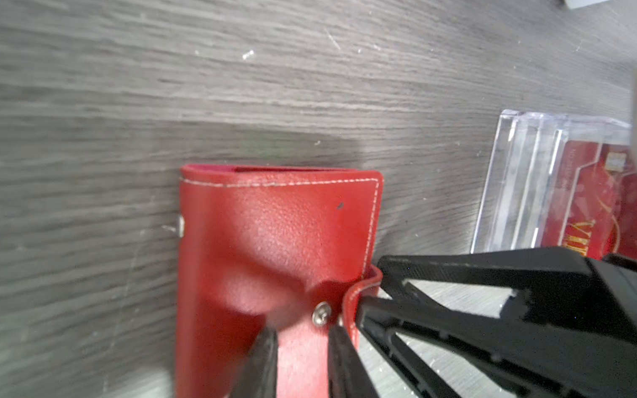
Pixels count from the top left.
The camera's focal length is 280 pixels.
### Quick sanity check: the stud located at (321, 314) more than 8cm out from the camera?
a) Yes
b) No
a

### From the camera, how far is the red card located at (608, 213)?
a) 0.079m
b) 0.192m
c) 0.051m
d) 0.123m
b

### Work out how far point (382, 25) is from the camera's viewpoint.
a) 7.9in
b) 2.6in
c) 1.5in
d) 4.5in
d

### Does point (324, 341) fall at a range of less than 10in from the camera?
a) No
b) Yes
b

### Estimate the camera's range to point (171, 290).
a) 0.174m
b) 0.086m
b

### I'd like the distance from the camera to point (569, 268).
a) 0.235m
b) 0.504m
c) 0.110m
c

